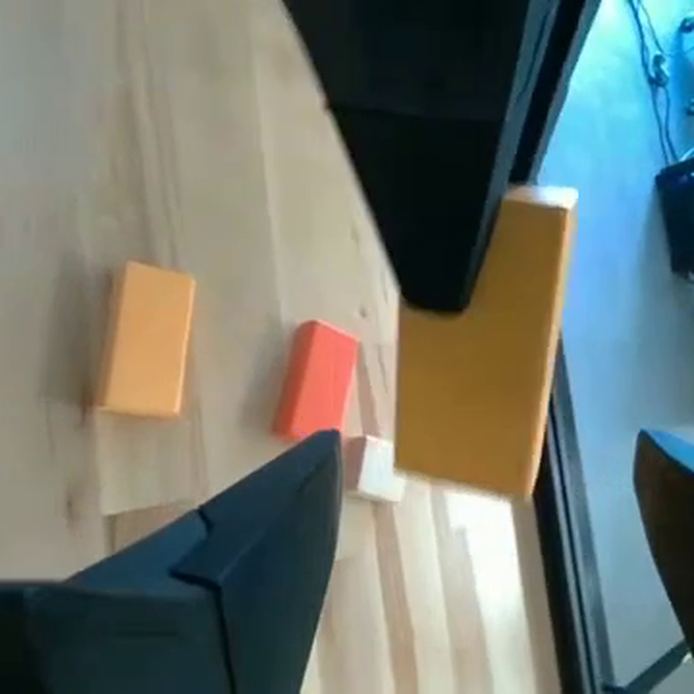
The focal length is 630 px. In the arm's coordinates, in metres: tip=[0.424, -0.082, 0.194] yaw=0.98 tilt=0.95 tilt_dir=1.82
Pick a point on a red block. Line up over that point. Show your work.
Red block: pixel (311, 405)
Where the gripper would land: (122, 496)
Error right in the picture ≈ 0.078 m
Error up in the picture ≈ 0.046 m
Picture right, in the arm's axes = (cos(yaw), sin(yaw)) = (cos(0.98), sin(0.98)) = (0.557, 0.830)
Picture up, in the arm's axes = (-sin(yaw), cos(yaw)) = (-0.830, 0.557)
Move = error right * picture right + error up * picture up = 0.078 * (0.557, 0.830) + 0.046 * (-0.830, 0.557) = (0.005, 0.090) m
Target = tip + move = (0.424, -0.082) + (0.005, 0.090) = (0.429, 0.008) m
Length of the move = sqrt(0.005^2 + 0.090^2) = 0.090 m
Already lined up (within 0.02 m)? 0.090 >= 0.02, so no
